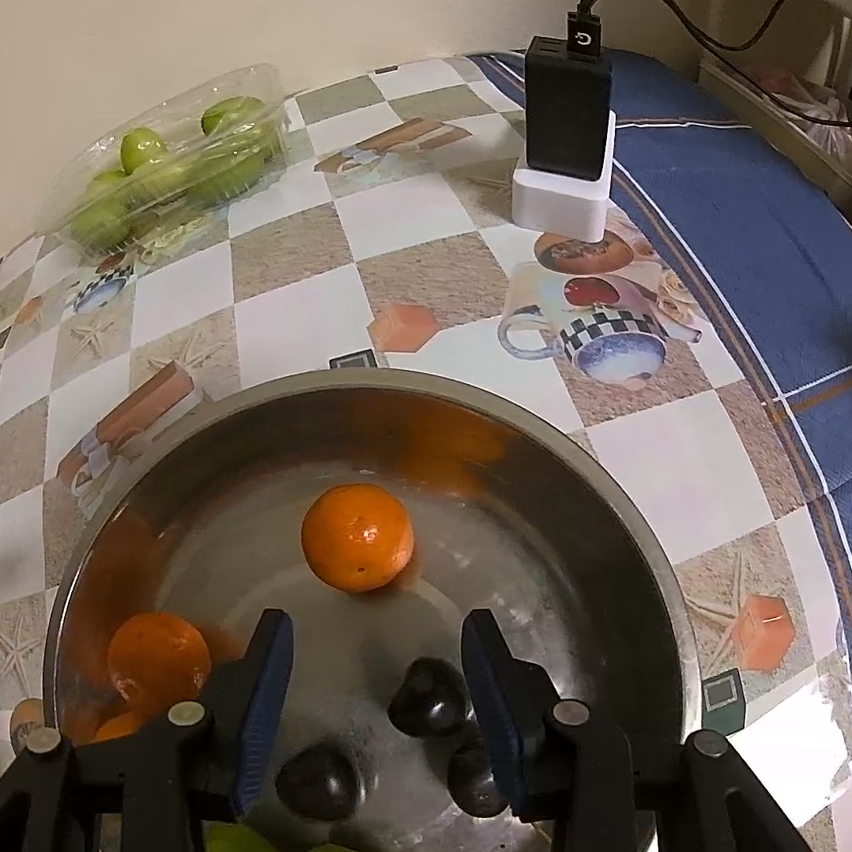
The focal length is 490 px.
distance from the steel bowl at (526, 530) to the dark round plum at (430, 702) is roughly 6.7cm
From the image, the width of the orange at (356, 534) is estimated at 3.5cm.
